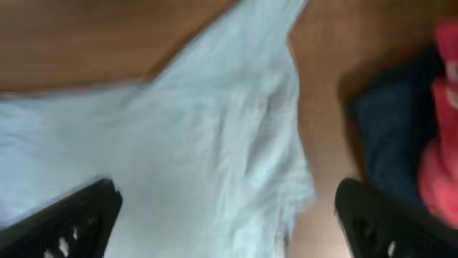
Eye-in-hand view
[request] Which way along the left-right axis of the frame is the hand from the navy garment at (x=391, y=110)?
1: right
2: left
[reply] 2
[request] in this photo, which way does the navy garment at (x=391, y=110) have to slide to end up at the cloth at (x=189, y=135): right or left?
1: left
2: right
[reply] 1
